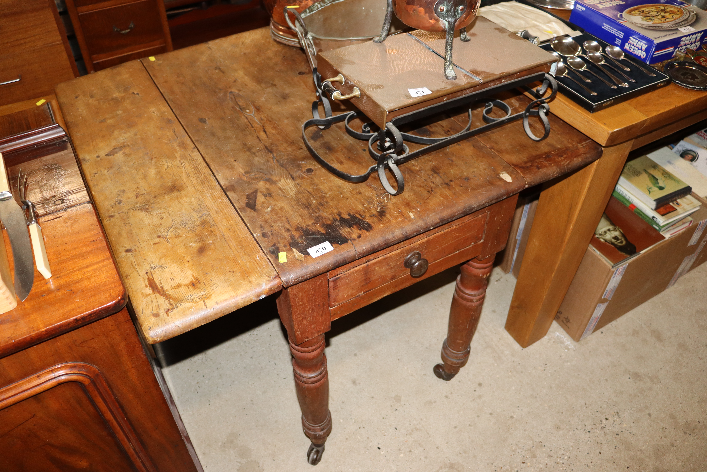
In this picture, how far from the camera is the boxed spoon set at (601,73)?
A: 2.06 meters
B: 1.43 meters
B

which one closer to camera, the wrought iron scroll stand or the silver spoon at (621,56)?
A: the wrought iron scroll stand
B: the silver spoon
A

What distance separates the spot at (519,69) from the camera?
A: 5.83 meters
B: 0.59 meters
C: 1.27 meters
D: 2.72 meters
C

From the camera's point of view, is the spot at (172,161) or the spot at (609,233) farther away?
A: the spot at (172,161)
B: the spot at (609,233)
B

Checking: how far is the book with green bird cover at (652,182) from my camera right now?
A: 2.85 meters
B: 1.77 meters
B

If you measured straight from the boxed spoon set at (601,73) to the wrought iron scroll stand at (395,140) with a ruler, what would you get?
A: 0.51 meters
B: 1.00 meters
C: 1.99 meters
A

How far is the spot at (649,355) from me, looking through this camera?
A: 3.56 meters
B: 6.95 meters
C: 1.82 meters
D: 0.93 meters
C

